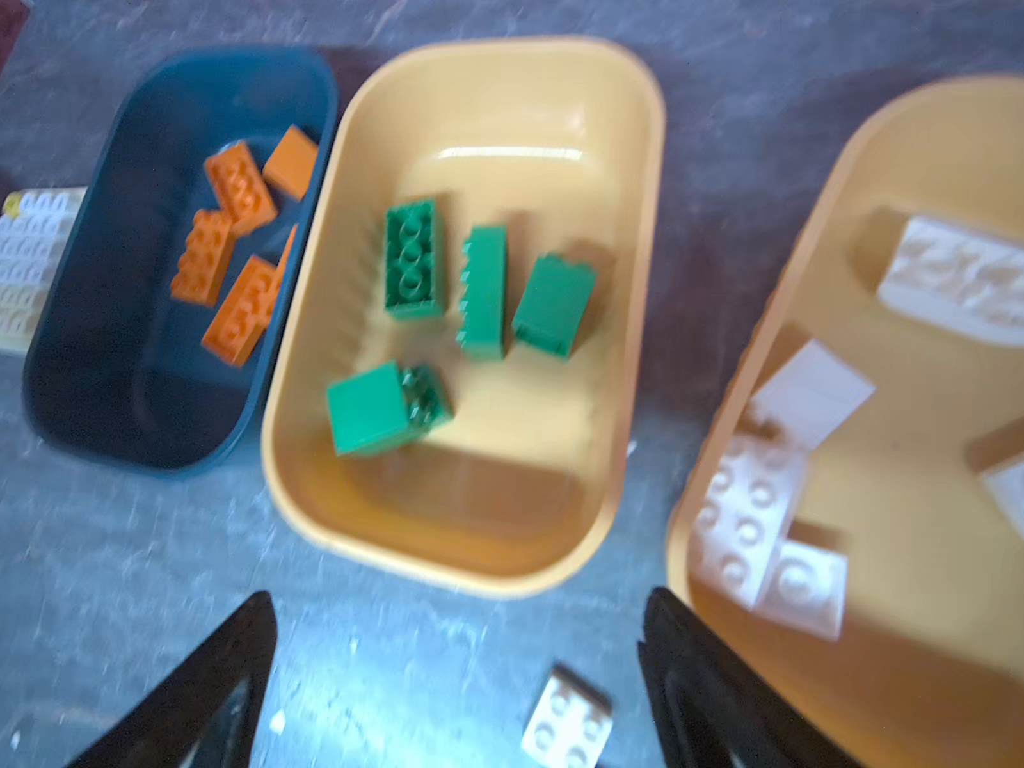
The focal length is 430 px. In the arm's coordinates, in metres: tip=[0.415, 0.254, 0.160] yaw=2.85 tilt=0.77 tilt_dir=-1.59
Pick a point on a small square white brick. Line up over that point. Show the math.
Small square white brick: at (564, 740)
Spot straight below the gripper: (506, 571)
Error right in the image ≈ 0.017 m
Error up in the image ≈ -0.074 m
Image right, in the arm's axes = (cos(yaw), sin(yaw)) = (cos(2.85), sin(2.85)) = (-0.958, 0.287)
Image up, in the arm's axes = (-sin(yaw), cos(yaw)) = (-0.287, -0.958)
Move = error right × image right + error up × image up = 0.017 × (-0.958, 0.287) + (-0.074) × (-0.287, -0.958) = (0.005, 0.076) m
New position = tip + move = (0.415, 0.254) + (0.005, 0.076) = (0.420, 0.330) m
Length of the move = √(0.005² + 0.076²) = 0.076 m
Lined up already (within 0.02 m)? 0.076 ≥ 0.02, so no
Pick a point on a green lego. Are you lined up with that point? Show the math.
Green lego: at (547, 318)
Spot straight below the gripper: (506, 571)
Error right in the image ≈ 0.021 m
Error up in the image ≈ 0.109 m
Image right, in the arm's axes = (cos(yaw), sin(yaw)) = (cos(2.85), sin(2.85)) = (-0.958, 0.287)
Image up, in the arm's axes = (-sin(yaw), cos(yaw)) = (-0.287, -0.958)
Move = error right × image right + error up × image up = 0.021 × (-0.958, 0.287) + 0.109 × (-0.287, -0.958) = (-0.051, -0.098) m
New position = tip + move = (0.415, 0.254) + (-0.051, -0.098) = (0.364, 0.156) m
Length of the move = √((-0.051)² + (-0.098)²) = 0.110 m
Lined up (within 0.02 m)? 0.110 ≥ 0.02, so no
